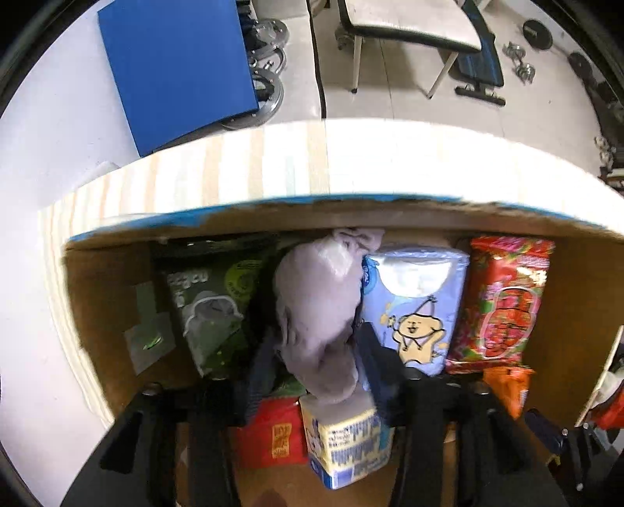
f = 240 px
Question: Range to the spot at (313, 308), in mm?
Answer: Approximately 121 mm.

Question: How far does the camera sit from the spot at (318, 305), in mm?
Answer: Approximately 121 mm.

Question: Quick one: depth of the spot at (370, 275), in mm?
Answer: Approximately 140 mm.

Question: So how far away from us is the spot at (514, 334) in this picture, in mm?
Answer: Approximately 136 mm.

